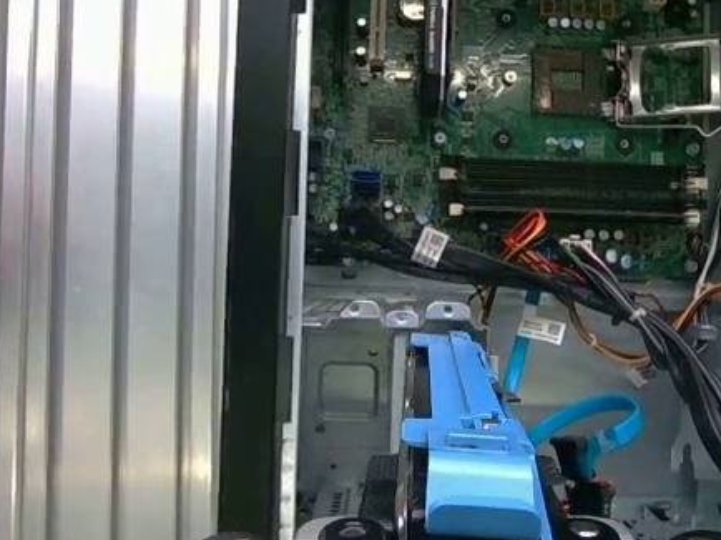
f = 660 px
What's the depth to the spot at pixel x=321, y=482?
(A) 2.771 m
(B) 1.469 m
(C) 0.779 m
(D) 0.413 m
D
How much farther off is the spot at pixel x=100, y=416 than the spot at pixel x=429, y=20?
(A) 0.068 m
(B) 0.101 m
B
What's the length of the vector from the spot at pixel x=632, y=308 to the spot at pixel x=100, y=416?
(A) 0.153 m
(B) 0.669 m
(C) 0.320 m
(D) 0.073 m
C
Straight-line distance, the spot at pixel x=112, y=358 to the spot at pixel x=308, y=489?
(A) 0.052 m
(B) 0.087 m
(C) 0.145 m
C
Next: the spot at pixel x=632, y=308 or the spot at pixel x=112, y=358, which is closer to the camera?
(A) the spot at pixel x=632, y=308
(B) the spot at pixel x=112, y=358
A
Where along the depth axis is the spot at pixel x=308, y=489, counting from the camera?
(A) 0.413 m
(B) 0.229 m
A
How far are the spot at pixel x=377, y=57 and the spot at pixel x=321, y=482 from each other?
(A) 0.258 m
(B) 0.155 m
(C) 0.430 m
A
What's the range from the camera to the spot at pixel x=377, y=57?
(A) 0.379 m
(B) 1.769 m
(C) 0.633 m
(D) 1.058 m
A
